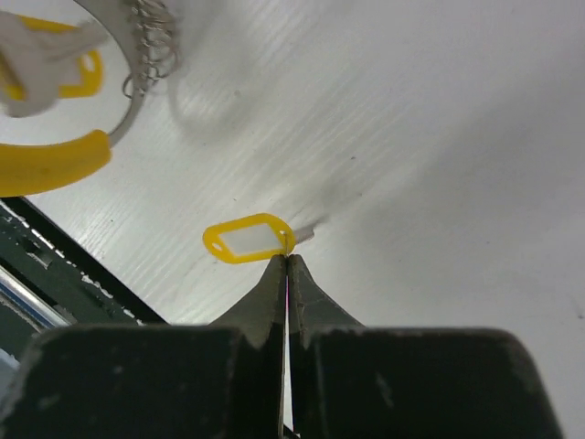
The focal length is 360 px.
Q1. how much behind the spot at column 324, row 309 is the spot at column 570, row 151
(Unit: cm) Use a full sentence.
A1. Behind the spot at column 324, row 309, at a greater camera distance, sits the spot at column 570, row 151, by 8.2 cm.

